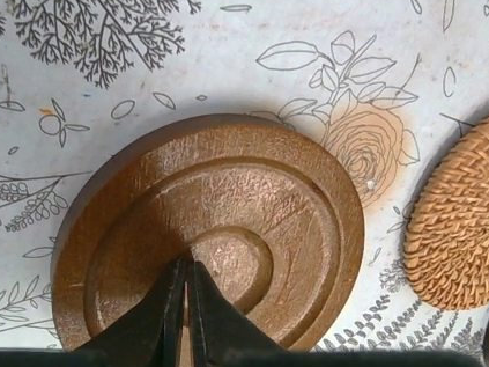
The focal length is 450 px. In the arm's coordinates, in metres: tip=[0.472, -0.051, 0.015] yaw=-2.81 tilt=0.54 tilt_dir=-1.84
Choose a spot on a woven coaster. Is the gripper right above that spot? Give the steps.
Woven coaster: pixel (486, 221)
Where the gripper would land: (179, 262)
Error right in the picture ≈ 0.131 m
Error up in the picture ≈ 0.000 m
Picture right, in the arm's axes = (cos(yaw), sin(yaw)) = (cos(-2.81), sin(-2.81)) = (-0.946, -0.326)
Picture up, in the arm's axes = (-sin(yaw), cos(yaw)) = (0.326, -0.946)
Move = error right · picture right + error up · picture up = 0.131 · (-0.946, -0.326) + 0.000 · (0.326, -0.946) = (-0.124, -0.043) m
New position = tip + move = (0.472, -0.051) + (-0.124, -0.043) = (0.348, -0.094) m
Length of the move = √((-0.124)² + (-0.043)²) = 0.131 m
Lined up (within 0.02 m)? 0.131 ≥ 0.02, so no
